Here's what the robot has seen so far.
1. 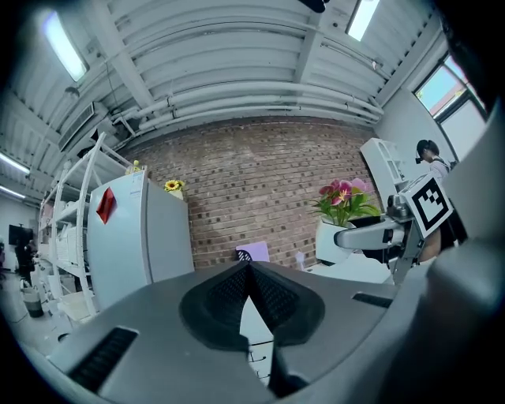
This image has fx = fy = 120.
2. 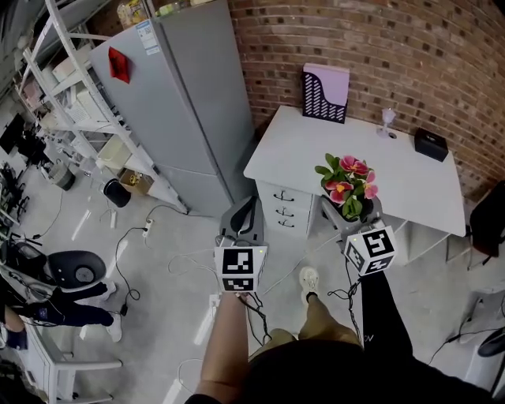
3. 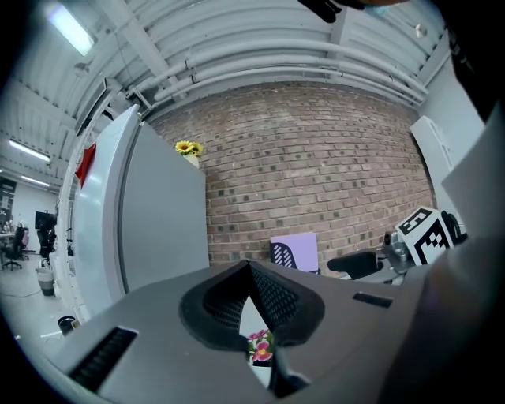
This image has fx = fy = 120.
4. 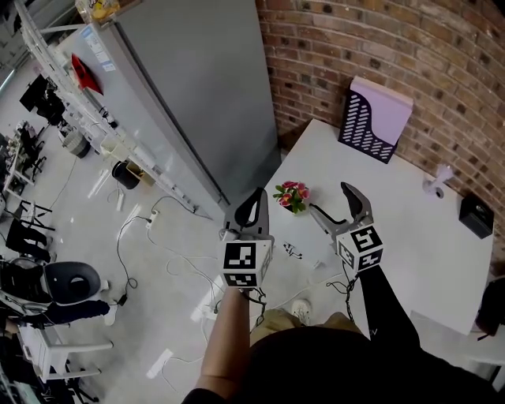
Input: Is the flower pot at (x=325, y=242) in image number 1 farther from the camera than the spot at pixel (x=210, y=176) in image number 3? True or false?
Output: False
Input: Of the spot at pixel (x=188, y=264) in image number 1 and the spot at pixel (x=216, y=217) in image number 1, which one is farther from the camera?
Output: spot at pixel (x=216, y=217) in image number 1
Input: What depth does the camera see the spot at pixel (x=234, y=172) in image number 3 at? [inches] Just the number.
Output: 31.5
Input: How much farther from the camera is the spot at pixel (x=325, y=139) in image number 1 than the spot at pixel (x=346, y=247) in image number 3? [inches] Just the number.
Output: 30.4
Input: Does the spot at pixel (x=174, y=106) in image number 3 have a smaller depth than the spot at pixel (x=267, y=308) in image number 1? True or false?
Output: False
